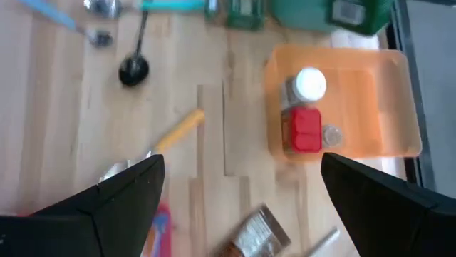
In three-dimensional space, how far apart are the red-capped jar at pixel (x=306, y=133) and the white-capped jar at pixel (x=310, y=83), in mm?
69 millimeters
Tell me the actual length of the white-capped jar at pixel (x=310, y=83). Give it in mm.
63 millimeters
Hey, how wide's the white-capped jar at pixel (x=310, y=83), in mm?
40 millimeters
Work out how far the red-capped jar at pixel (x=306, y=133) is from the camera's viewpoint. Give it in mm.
328 millimeters
